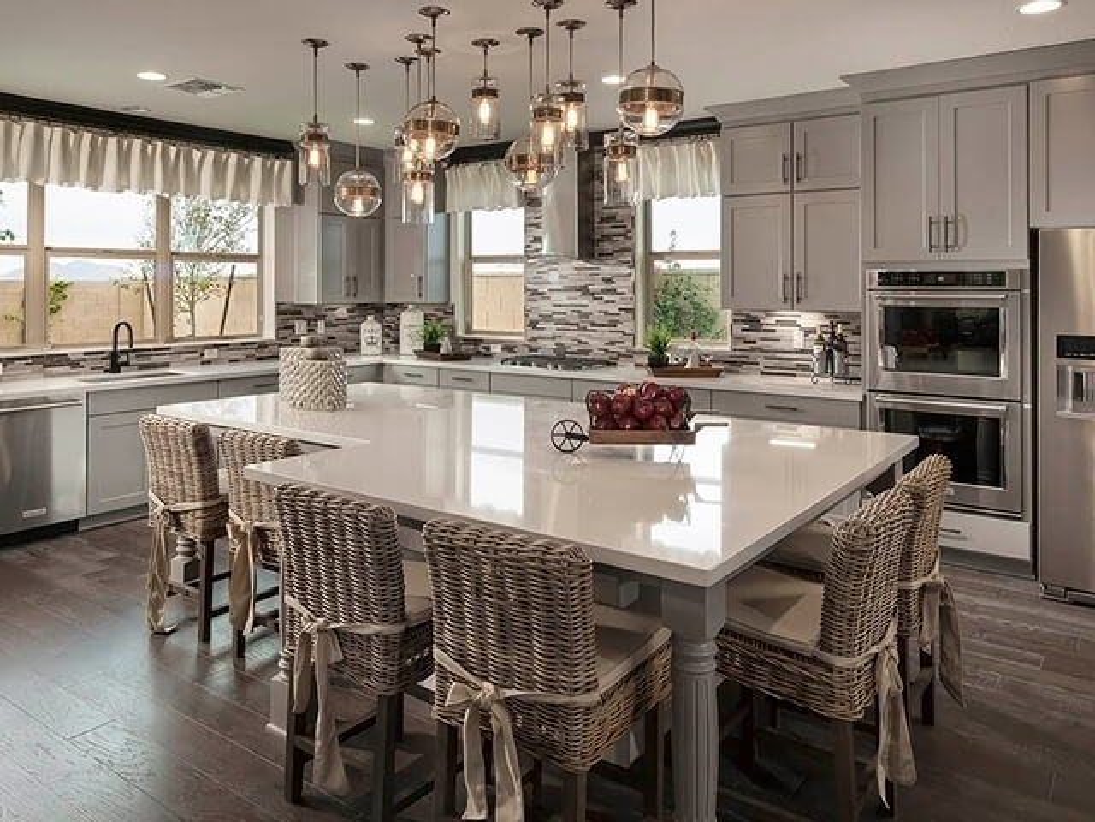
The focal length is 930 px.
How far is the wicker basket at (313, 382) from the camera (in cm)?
395.1
